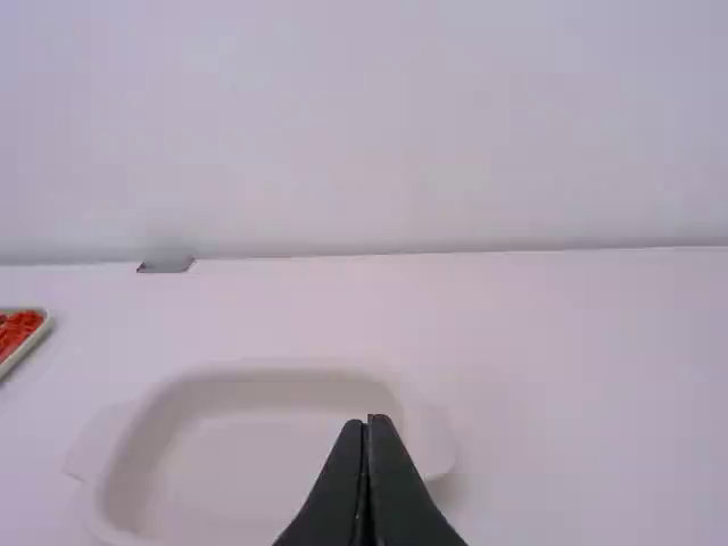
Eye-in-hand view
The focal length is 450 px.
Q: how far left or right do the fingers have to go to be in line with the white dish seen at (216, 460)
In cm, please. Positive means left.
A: 10.7
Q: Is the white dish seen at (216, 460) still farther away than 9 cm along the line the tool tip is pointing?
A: yep
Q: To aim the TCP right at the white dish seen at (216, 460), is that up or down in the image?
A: down
